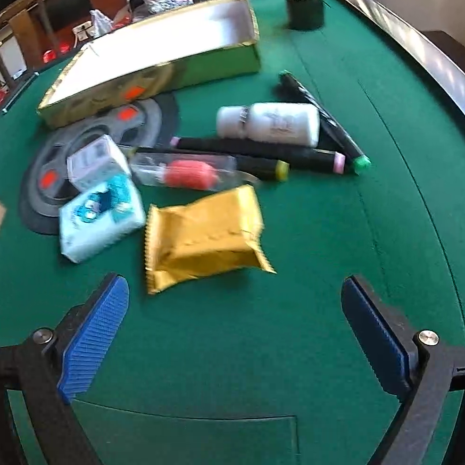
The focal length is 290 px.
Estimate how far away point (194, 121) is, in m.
0.28
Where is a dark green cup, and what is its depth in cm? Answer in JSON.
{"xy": [305, 7], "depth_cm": 33.0}
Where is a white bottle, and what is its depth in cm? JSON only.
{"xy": [269, 125], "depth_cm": 21.3}
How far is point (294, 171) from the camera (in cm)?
21.8
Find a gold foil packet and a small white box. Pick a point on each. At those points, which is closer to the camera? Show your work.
Gold foil packet: at (206, 240), depth ≈ 16.9 cm
Small white box: at (95, 162), depth ≈ 22.7 cm
Comparison: 16.9 < 22.7
Closer: gold foil packet
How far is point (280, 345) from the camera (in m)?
0.15
